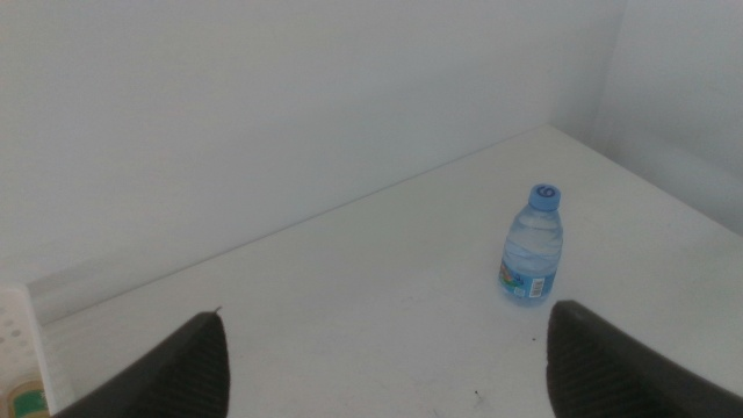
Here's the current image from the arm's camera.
Moving the bin at column 17, row 341 over to the distant bottle at column 533, row 246 requires a horizontal shift in the frame to the right.
Sliding the distant bottle at column 533, row 246 over to the bin at column 17, row 341 would move it in the image in this vertical direction: down.
